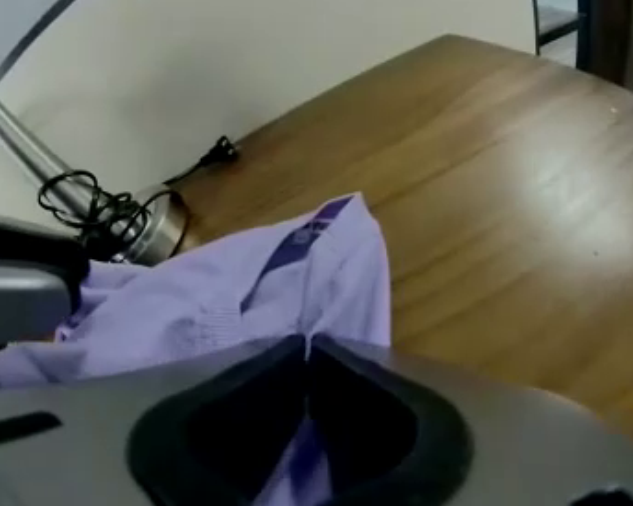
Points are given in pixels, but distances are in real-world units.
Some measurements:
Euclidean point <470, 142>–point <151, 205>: 29 centimetres
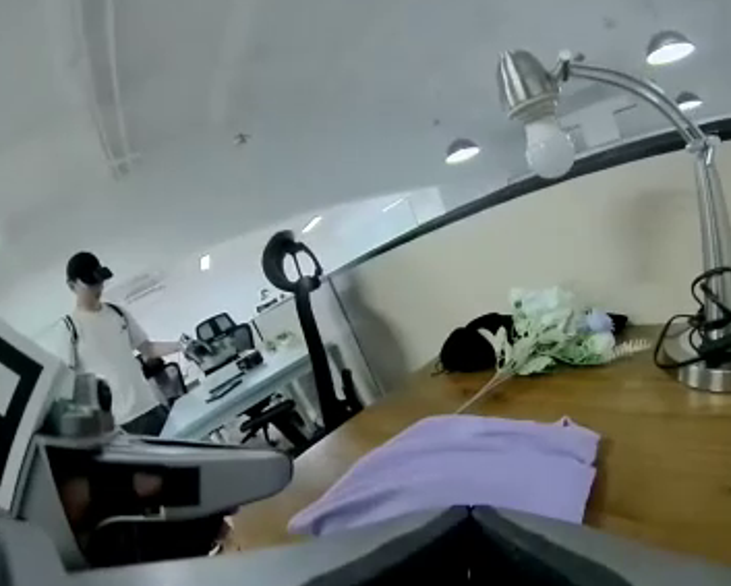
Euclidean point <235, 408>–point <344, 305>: 60 centimetres
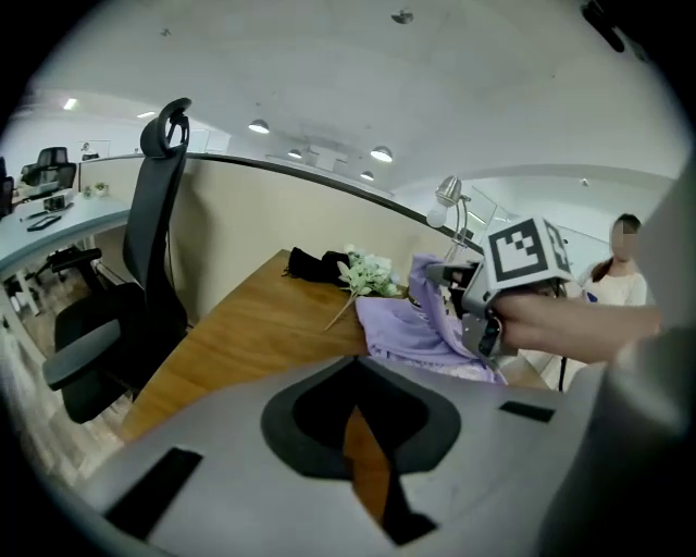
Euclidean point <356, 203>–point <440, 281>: 40 centimetres
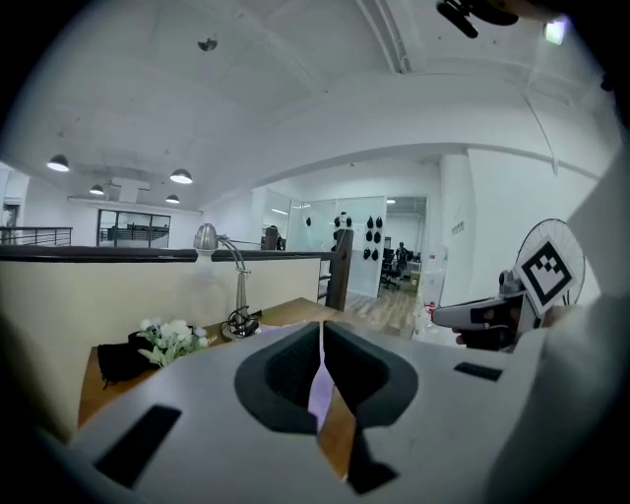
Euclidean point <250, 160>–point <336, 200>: 225 centimetres
